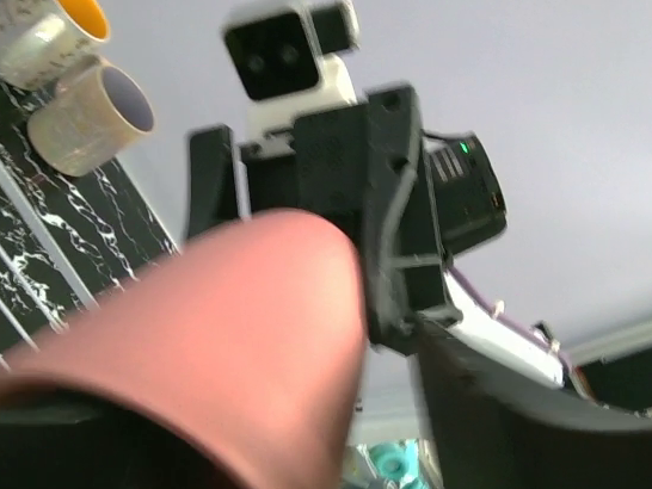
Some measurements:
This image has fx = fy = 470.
How far from the camera would you say point <49, 260> is?
=> about 482 millimeters
What's the depth to point <386, 74>?
=> about 663 millimeters
If I'm looking through this camera, how far away is point <623, 288>?
=> about 729 millimeters
Let me check the distance from point <626, 55> to point <555, 329>.
=> about 417 millimeters
How far is point <49, 260> away from point <188, 298>?
=> about 468 millimeters
